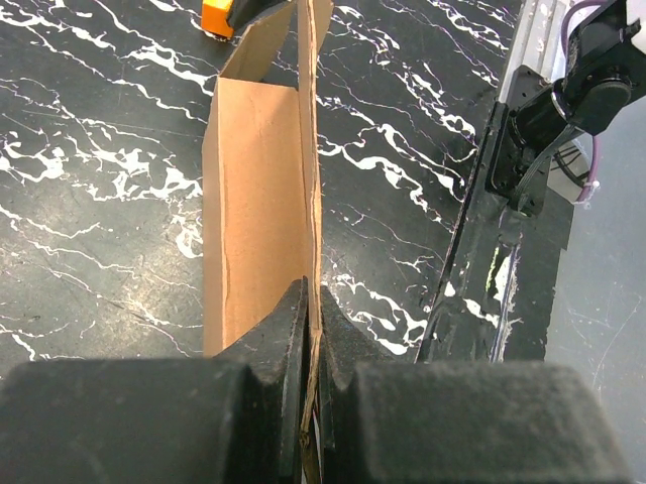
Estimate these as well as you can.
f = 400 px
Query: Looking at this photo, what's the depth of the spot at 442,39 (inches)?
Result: 18.2 in
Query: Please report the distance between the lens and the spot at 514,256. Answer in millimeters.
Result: 398 mm
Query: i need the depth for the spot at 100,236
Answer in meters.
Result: 0.277 m
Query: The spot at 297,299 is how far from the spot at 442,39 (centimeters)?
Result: 45.5 cm
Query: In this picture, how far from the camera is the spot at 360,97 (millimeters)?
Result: 393 mm
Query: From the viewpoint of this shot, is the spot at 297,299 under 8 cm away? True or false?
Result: false
